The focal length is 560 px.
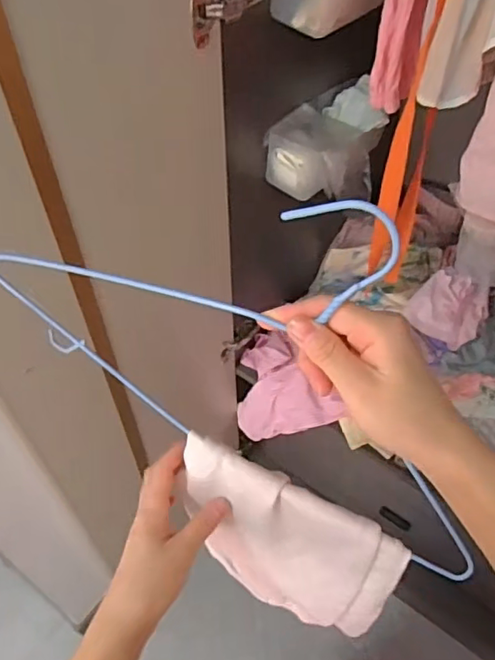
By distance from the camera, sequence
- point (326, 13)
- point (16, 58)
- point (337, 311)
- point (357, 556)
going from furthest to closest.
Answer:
point (326, 13) → point (16, 58) → point (357, 556) → point (337, 311)

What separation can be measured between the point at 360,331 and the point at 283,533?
0.750 ft

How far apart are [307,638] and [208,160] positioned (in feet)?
3.78

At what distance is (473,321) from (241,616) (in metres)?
0.89

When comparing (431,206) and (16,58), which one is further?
(431,206)

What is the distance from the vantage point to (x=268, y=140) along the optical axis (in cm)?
86.3

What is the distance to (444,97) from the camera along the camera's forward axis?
64.6 centimetres

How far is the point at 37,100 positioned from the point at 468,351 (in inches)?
32.38

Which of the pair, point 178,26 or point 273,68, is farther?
point 273,68

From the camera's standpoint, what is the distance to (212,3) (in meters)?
0.64

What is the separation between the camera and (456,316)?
40.32 inches

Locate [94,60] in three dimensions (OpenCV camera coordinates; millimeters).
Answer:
(-150, -264, 563)

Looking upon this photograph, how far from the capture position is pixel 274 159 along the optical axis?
87.0 cm

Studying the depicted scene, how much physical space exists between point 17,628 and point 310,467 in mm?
850

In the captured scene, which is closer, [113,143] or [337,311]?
[337,311]

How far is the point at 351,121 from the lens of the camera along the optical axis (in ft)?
3.07

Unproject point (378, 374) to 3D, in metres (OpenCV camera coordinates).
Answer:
(0.076, 0.026, 0.321)

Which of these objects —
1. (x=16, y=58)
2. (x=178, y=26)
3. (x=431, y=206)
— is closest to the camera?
(x=16, y=58)

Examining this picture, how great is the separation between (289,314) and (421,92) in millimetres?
426

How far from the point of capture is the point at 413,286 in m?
1.09

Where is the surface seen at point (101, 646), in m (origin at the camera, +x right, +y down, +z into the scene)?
(-0.104, 0.225, 0.389)

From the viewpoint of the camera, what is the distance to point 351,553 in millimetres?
452

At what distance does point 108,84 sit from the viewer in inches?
23.27
